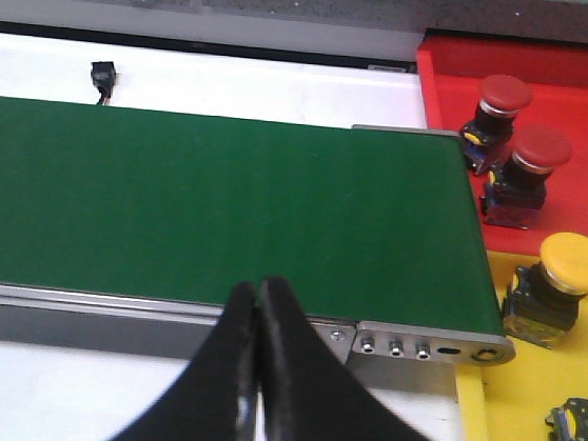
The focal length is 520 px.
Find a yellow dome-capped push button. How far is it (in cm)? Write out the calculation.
Pixel: (567, 252)
Endpoints: (567, 233), (567, 293)
Apparent span = 293 - 233 = 60 px
Actual span ≈ 3.5 cm
Distance = focal length * actual span / apparent span = 520 * 3.5 / 60 = 30.3 cm
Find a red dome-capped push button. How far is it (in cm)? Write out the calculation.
Pixel: (504, 92)
Endpoints: (481, 93), (531, 93)
Apparent span = 531 - 481 = 50 px
Actual span ≈ 3.6 cm
Distance = focal length * actual span / apparent span = 520 * 3.6 / 50 = 37.4 cm
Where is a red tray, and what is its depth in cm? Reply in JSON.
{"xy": [560, 73], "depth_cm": 50.5}
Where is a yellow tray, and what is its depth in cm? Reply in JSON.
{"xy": [506, 401], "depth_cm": 31.1}
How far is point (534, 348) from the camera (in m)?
0.334
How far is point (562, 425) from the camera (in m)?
0.278
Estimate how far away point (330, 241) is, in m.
0.303
